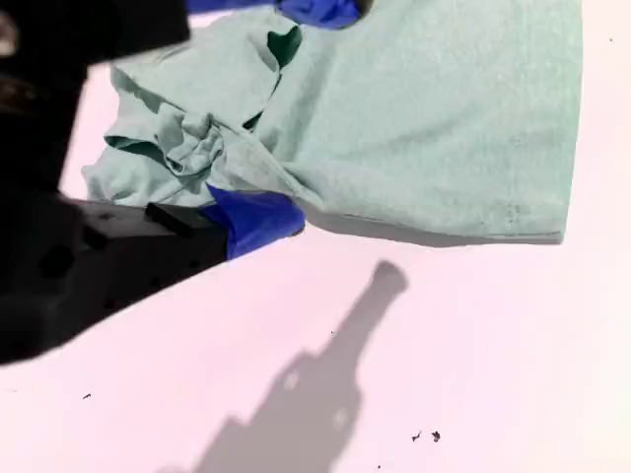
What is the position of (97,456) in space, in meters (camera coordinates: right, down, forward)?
(-0.104, 0.109, 0.188)

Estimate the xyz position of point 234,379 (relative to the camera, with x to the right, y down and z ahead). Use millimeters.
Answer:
(-43, 69, 177)

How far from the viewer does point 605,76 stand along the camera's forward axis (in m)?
0.166

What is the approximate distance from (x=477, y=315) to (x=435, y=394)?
0.033 m

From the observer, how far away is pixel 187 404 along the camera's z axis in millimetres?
181

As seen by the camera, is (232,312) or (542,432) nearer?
(542,432)

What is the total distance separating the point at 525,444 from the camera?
0.131 meters

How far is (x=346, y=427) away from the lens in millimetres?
152

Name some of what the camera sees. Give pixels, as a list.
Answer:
- tshirt [425,119]

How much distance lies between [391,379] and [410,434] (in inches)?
0.74

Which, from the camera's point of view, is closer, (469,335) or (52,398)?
(469,335)

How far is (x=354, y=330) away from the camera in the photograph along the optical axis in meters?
0.165

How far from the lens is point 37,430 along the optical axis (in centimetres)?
20.7

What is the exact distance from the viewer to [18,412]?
217mm

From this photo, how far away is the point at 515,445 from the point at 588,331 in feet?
0.147

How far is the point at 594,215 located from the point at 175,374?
0.180m

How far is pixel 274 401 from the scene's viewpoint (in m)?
0.166
